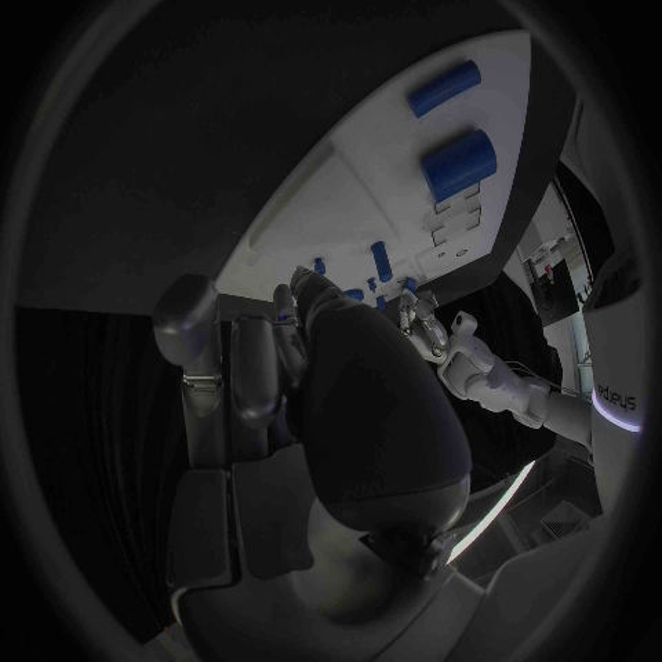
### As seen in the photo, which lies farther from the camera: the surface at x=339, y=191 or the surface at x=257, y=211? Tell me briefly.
Farther: the surface at x=257, y=211

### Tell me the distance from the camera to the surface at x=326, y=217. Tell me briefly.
Approximately 152 millimeters.

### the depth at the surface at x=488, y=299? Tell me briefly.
I'd estimate 1012 millimeters.

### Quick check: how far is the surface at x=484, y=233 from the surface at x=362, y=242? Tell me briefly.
Straight line: 235 millimeters.

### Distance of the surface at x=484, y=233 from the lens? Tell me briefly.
228 millimeters from the camera.

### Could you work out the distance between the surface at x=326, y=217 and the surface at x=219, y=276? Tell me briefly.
roughly 152 millimeters

